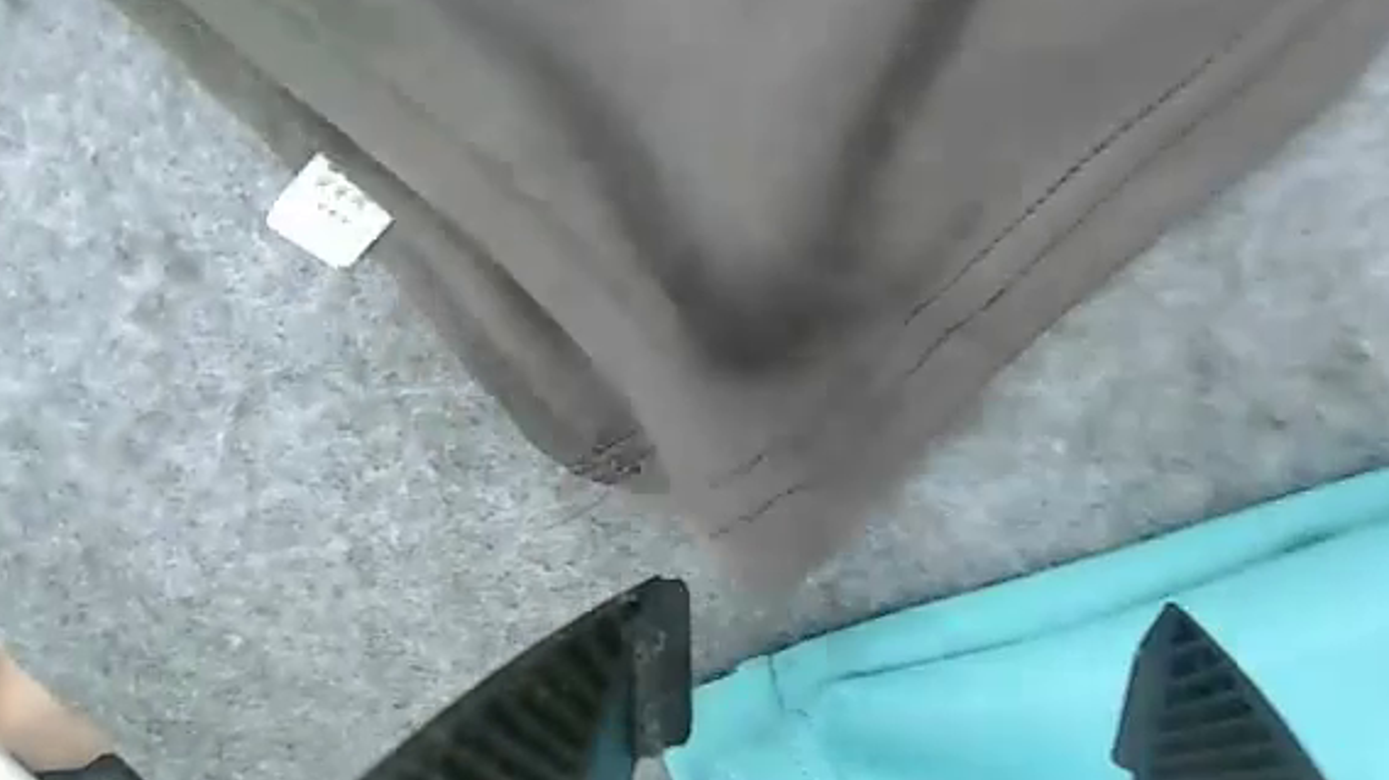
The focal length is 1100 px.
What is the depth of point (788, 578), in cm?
22.7
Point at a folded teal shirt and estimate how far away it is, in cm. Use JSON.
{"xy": [1067, 732], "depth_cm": 21.4}
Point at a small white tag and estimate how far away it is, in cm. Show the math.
Position in the image: (328, 213)
Opposite edges: (300, 249), (355, 187)
Apparent size = √((355 - 300)² + (249 - 187)²) = 83 px
True size ≈ 1.6 cm
Distance = focal length × true size / apparent size = 1100 × 1.6 / 83 = 21.2 cm
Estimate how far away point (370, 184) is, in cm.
19.3
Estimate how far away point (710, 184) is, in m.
0.19
